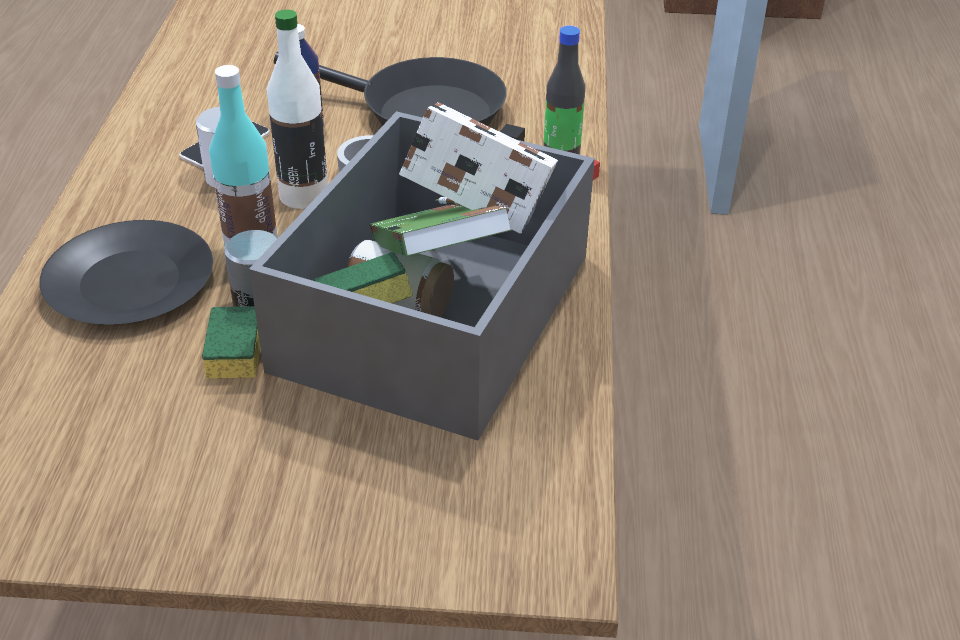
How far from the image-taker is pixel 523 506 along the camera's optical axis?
4.462 feet

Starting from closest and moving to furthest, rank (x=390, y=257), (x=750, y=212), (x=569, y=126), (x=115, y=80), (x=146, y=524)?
(x=146, y=524), (x=390, y=257), (x=569, y=126), (x=750, y=212), (x=115, y=80)

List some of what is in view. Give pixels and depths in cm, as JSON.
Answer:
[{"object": "bottle", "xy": [565, 96], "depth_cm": 179.9}]

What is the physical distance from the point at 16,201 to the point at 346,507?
217.4 centimetres

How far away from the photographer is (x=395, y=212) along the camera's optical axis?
1.763m

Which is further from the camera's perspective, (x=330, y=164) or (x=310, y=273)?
(x=330, y=164)

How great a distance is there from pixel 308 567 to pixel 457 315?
1.481ft

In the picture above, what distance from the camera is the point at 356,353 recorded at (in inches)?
56.27

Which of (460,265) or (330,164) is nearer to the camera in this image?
(460,265)

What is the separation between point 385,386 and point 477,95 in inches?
30.83

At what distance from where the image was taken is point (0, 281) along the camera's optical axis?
290.3 cm

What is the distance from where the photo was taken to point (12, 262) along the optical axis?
296.1 centimetres

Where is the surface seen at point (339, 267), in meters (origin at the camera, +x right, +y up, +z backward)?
(-0.194, 0.072, -1.628)

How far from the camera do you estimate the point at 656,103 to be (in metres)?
3.594

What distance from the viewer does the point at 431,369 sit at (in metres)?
1.393

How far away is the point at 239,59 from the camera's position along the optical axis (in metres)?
2.155

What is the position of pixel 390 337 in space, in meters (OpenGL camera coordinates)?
(-0.105, -0.021, -1.388)

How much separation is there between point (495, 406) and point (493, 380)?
53 millimetres
